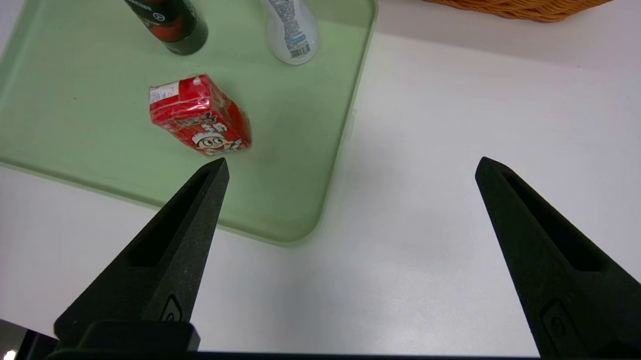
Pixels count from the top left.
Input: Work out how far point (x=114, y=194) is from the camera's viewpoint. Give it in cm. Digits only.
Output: 32.1
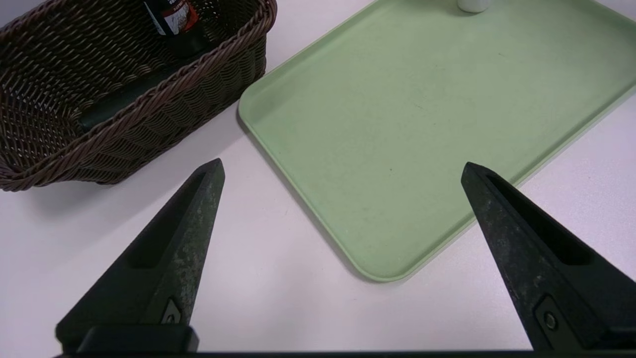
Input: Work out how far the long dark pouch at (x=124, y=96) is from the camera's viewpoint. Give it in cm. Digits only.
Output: 33.8
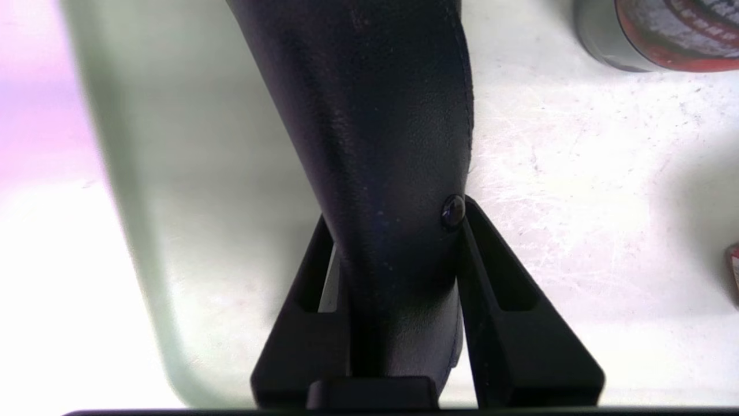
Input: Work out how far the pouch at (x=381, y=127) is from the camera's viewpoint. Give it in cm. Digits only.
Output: 7.0
